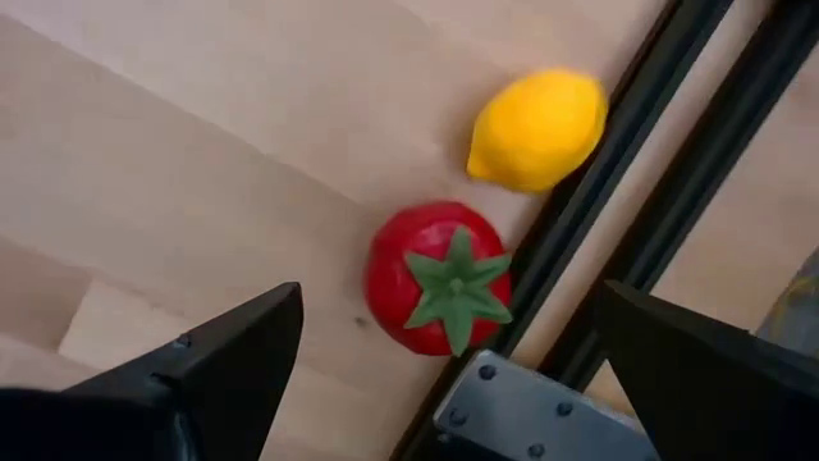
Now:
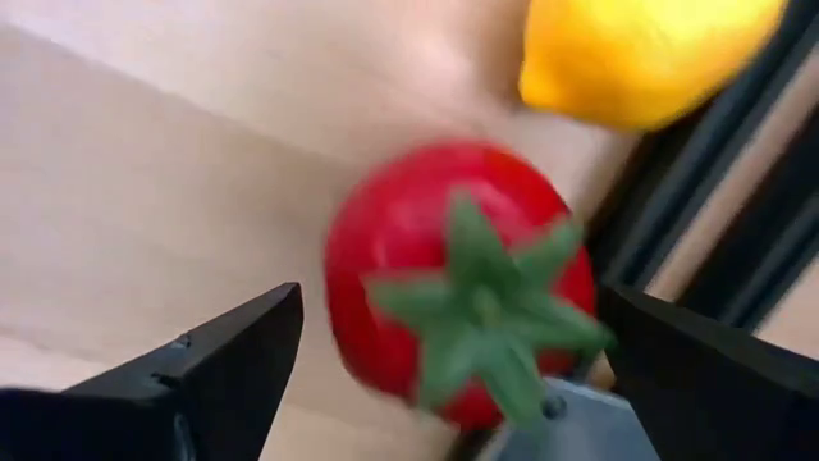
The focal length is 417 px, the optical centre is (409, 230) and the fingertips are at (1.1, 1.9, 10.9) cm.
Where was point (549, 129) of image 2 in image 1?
[488, 192]
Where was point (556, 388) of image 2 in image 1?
[488, 357]
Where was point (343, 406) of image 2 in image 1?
[345, 368]
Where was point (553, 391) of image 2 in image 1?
[486, 358]
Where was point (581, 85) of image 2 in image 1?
[497, 168]
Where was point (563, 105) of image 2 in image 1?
[491, 178]
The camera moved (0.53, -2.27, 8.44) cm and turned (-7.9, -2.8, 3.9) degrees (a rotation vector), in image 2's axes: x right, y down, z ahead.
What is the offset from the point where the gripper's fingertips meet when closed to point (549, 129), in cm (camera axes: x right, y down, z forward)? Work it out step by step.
In image 1: (488, 192)
Lens distortion: small
Corrected for the turn = (488, 192) rotated by (7.9, 2.8, -3.9) degrees = (507, 126)
Parallax in x = 507 − 549 = -42 px
Pixels from centre = 507 − 409 = 98 px
Depth = (focal length × move right − pixels from centre × move ahead) ÷ parallax = (417 × 0.53 − 98 × 8.44) ÷ (-42) = (221.01 − 827.12) ÷ (-42) = -606.11 ÷ (-42) = 14.4 cm
Right of the camera = (x − centre x) × depth ÷ focal length = (549 − 409) × 14.4 ÷ 417 = 4.8 cm
Down from the camera = (y − centre y) × depth ÷ focal length = (129 − 230) × 14.4 ÷ 417 = -3.5 cm
From the fingertips = (right, down, depth) − fingertips = (4.8, -3.5, 14.4) − (1.1, 1.9, 10.9) = (3.7, -5.4, 3.5) cm
Between the fingers? no
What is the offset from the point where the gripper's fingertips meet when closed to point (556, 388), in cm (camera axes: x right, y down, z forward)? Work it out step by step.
In image 1: (488, 357)
Lens distortion: small
Corrected for the turn = (488, 357) rotated by (7.9, 2.8, -3.9) degrees = (513, 291)
Parallax in y = 291 − 388 = -97 px
Pixels from centre = 291 − 230 = 61 px
Depth = (focal length × move down − pixels from centre × move ahead) ÷ parallax = (417 × (-2.27) − 61 × 8.44) ÷ (-97) = (-946.59 − 514.84) ÷ (-97) = -1461.43 ÷ (-97) = 15.1 cm
Right of the camera = (x − centre x) × depth ÷ focal length = (556 − 409) × 15.1 ÷ 417 = 5.3 cm
Down from the camera = (y − centre y) × depth ÷ focal length = (388 − 230) × 15.1 ÷ 417 = 5.7 cm
From the fingertips = (right, down, depth) − fingertips = (5.3, 5.7, 15.1) − (1.1, 1.9, 10.9) = (4.2, 3.8, 4.2) cm
Between the fingers? no
